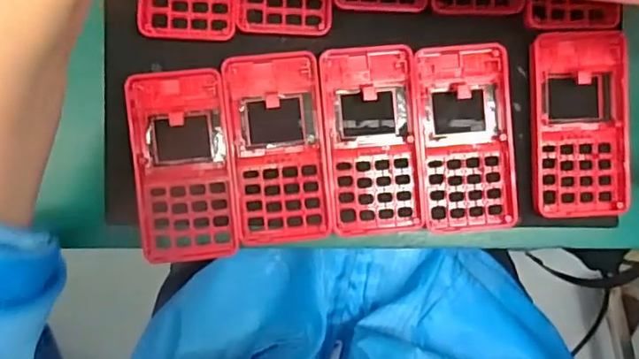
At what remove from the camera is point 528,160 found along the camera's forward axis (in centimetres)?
39.5

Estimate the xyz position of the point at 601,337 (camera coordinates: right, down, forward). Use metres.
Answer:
(0.568, 0.318, 1.165)

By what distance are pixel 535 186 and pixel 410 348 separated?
138 millimetres

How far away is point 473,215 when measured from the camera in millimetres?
392

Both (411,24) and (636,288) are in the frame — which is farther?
(636,288)

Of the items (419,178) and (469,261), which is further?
(469,261)

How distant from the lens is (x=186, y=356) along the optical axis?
44.7 centimetres

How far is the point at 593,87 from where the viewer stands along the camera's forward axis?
39.5 centimetres

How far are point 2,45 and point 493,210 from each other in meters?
0.30

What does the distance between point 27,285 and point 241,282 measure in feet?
0.62

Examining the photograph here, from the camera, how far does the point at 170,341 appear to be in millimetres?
456

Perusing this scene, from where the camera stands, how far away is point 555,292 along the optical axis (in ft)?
3.76

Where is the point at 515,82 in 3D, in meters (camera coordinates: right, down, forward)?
(0.135, -0.067, 0.399)

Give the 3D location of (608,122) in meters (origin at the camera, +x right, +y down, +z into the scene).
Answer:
(0.197, -0.039, 0.393)

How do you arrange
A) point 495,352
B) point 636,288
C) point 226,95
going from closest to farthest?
point 226,95
point 495,352
point 636,288

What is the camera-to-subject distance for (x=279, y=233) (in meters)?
0.38

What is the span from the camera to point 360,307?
1.479 feet

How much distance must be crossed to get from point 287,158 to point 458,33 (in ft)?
0.48

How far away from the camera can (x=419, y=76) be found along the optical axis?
38.0cm

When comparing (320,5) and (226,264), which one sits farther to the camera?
(226,264)

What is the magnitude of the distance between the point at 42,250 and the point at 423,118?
242 mm

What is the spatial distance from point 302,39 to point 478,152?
0.461ft

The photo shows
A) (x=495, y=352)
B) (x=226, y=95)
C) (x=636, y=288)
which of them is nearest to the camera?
(x=226, y=95)
